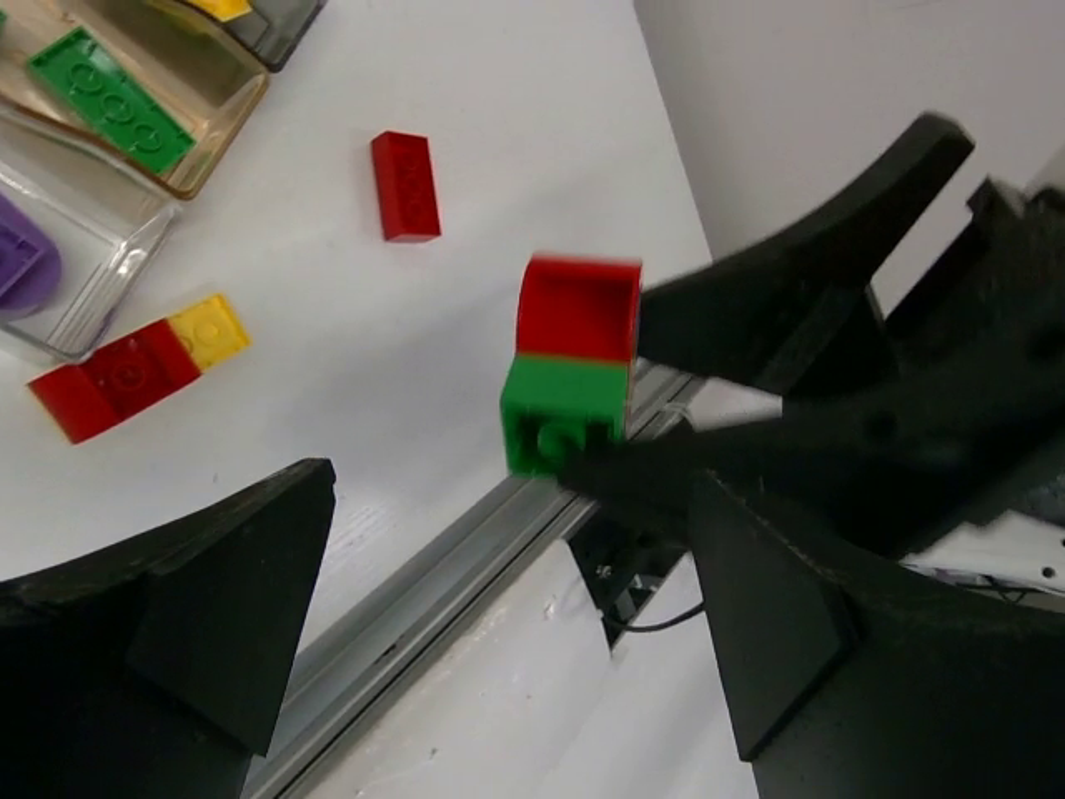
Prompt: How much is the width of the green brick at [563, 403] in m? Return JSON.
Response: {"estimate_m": 0.033}

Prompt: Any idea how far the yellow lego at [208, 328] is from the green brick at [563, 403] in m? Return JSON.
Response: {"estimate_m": 0.240}

